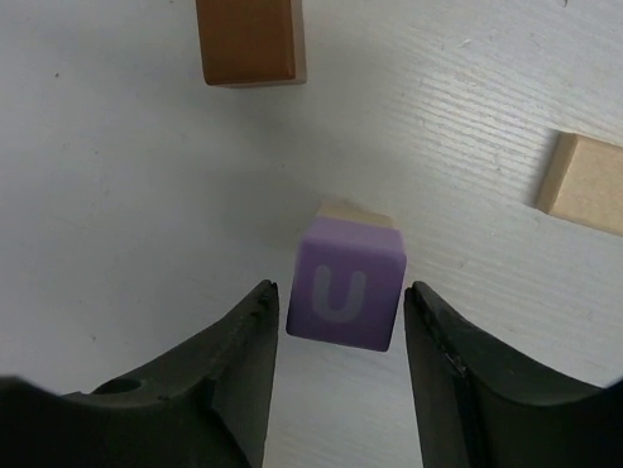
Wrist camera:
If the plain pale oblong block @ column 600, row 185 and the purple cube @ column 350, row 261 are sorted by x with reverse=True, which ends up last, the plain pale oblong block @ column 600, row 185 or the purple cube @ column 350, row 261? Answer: the purple cube
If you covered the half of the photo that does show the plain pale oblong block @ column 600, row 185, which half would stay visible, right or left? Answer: left
